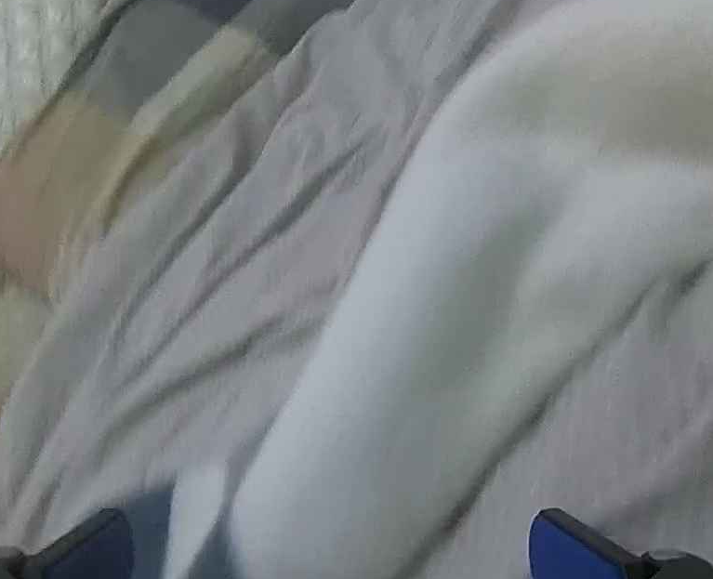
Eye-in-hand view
* **farther from lens, the surface at (248, 248) or the surface at (273, 60):** surface at (273, 60)
* **the surface at (177, 444) distance to camera (metres):** 0.361
* **measured depth of the surface at (36, 20) (metres):** 0.836
* **farther target (the surface at (497, 443), the surface at (56, 326)):** surface at (56, 326)
* **3D distance between the surface at (248, 248) and the surface at (177, 444) (metres):** 0.148
